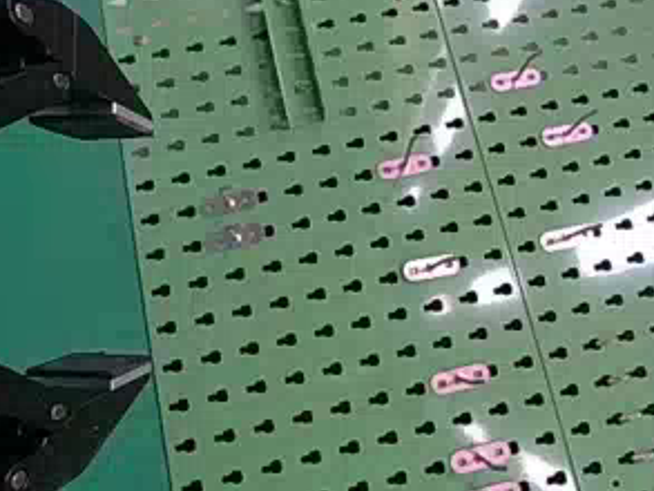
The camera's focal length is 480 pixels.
<question>how far away is the spot at pixel x=610, y=170 from the camera in this shot
Answer in centimetres. Use a full sentence.</question>
<answer>The depth of the spot at pixel x=610, y=170 is 71.5 centimeters.</answer>
<question>What's the camera depth reading for the spot at pixel x=501, y=206, in centimetres? Use a full sentence.</question>
<answer>The spot at pixel x=501, y=206 sits 70.5 centimeters from the camera.</answer>
<question>Let me check the distance from the spot at pixel x=387, y=342 to the spot at pixel x=472, y=195. Answer in centimetres. Use a full sentence.</question>
<answer>The direct distance between the spot at pixel x=387, y=342 and the spot at pixel x=472, y=195 works out to 25.2 centimeters.</answer>
<question>Estimate how far from the lens the spot at pixel x=648, y=454 is. Answer in centimetres. Use a full sentence.</question>
<answer>The spot at pixel x=648, y=454 has a depth from the camera of 63.3 centimeters.</answer>
<question>Can you estimate how far the spot at pixel x=648, y=454 is from the spot at pixel x=376, y=99, in centimetres? Use a full sentence.</question>
<answer>The estimated distance from the spot at pixel x=648, y=454 to the spot at pixel x=376, y=99 is 64.0 centimeters.</answer>
<question>Measure the straight-line distance from the spot at pixel x=610, y=170 to the spot at pixel x=606, y=438. Answer in centimetres. Use a full sentence.</question>
<answer>The Euclidean distance from the spot at pixel x=610, y=170 to the spot at pixel x=606, y=438 measures 39.3 centimeters.</answer>
<question>Distance of the spot at pixel x=376, y=99 from the lens, in centimetres? Use a full sentence.</question>
<answer>The spot at pixel x=376, y=99 sits 74.2 centimeters from the camera.</answer>
<question>Where along the depth axis is the spot at pixel x=472, y=195, counting from the camera, in centimetres? Use a full sentence.</question>
<answer>In this image, the depth of the spot at pixel x=472, y=195 is roughly 70.7 centimeters.</answer>
